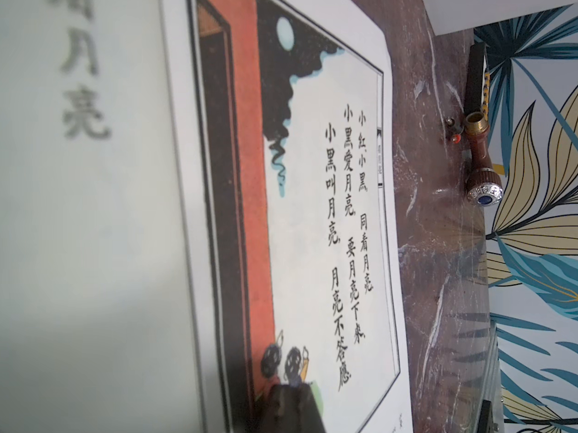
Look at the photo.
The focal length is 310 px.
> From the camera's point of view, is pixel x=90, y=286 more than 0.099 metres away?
nope
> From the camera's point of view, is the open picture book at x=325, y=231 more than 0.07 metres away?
yep
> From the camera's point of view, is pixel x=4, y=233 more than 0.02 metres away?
yep
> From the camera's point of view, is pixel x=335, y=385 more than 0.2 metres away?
nope
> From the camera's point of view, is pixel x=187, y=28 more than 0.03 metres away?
yep
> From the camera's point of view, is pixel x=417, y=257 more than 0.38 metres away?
nope
